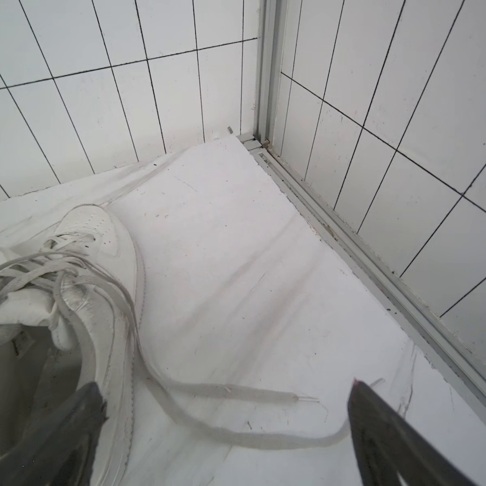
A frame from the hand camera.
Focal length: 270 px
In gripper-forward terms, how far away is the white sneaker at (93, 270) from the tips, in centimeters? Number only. 13.0
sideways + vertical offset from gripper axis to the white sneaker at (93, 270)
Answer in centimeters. 11.0 left / 3.2 down
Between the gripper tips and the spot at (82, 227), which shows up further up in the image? the spot at (82, 227)
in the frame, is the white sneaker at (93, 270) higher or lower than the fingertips higher
